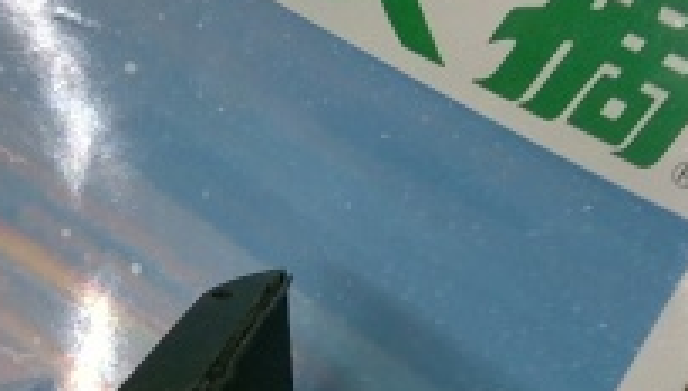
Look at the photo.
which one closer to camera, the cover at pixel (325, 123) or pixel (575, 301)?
Pixel (575, 301)

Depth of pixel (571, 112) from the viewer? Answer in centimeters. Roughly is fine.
9 cm

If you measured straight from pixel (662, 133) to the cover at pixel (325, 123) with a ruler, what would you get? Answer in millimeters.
45 mm

